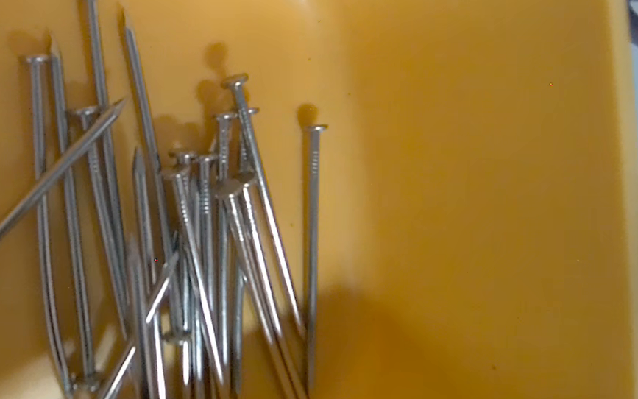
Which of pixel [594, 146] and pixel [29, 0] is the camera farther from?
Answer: Pixel [594, 146]
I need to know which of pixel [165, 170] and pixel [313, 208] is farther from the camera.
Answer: Pixel [313, 208]
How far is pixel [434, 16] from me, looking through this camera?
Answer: 12.1cm
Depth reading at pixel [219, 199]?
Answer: 12.4cm
